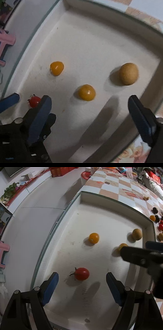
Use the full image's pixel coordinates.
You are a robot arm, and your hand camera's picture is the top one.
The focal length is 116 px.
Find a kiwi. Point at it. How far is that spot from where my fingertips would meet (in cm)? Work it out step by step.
Where the fingertips would meet: pixel (90, 98), depth: about 12.9 cm
Kiwi: pixel (129, 74), depth: about 12.4 cm
Ahead = object depth - fingertip depth = 12.4 - 12.9 = -0.5 cm
Right of the fingertips: about 4.3 cm
Down from the fingertips: about -2.8 cm
Straight-line distance = sqrt(ahead^2 + right^2 + down^2) = sqrt((-0.5)^2 + 4.3^2 + (-2.8)^2) = 5.2 cm
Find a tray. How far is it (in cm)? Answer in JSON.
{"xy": [111, 7], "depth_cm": 13.7}
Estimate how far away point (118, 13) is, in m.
0.14
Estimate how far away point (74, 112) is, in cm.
15.9
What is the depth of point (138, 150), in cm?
12.4
